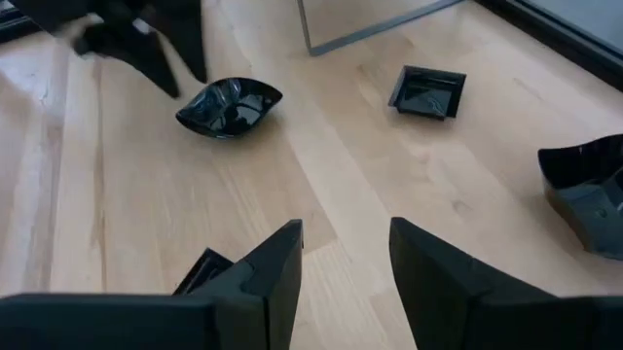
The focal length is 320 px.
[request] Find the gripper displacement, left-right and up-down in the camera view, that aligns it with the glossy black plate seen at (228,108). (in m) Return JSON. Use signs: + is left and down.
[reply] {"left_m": 0.098, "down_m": -0.009}
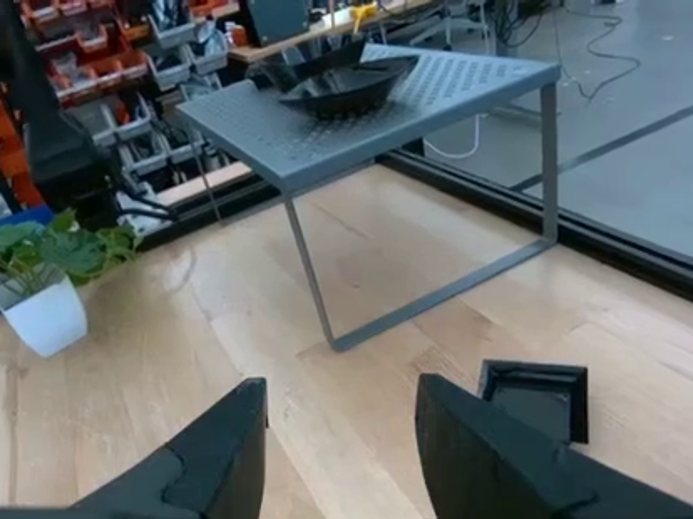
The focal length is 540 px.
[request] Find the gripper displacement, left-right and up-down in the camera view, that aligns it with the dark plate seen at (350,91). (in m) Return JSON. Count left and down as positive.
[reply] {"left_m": -0.037, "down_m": -0.063}
